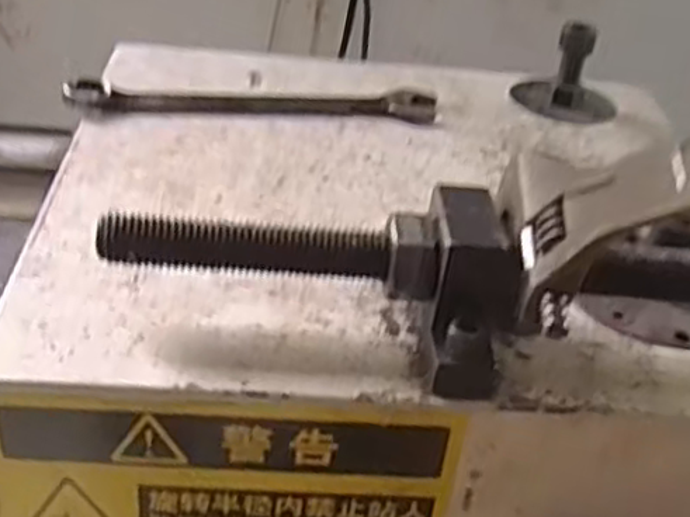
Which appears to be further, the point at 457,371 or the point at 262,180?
the point at 262,180

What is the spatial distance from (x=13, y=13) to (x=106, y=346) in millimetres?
1423

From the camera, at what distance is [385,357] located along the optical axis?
397 mm

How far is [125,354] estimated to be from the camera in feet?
1.256

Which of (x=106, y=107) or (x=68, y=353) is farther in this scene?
(x=106, y=107)

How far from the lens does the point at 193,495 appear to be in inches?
15.86

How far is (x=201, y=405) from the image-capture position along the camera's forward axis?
36.9cm

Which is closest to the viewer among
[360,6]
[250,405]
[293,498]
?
[250,405]

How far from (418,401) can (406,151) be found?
21.2cm

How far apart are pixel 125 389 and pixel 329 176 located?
19.7 centimetres

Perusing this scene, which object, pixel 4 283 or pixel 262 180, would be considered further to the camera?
pixel 262 180

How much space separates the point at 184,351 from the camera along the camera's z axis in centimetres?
38.7

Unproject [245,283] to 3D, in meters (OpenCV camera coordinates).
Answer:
(-0.047, 0.011, 0.431)

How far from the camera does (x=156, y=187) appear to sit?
1.607ft

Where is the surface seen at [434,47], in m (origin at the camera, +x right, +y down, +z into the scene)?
(0.159, -0.375, 1.644)

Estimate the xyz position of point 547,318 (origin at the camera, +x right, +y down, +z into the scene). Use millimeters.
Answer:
(76, 22, 349)

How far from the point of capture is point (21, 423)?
380 mm

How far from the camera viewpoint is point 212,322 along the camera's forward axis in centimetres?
40.4

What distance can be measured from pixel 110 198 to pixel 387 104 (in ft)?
0.638

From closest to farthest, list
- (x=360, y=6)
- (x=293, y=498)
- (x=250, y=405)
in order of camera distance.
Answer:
(x=250, y=405) < (x=293, y=498) < (x=360, y=6)

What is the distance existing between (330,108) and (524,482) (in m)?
0.274

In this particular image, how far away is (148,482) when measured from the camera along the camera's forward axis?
0.398 m

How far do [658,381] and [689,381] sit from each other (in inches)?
0.53
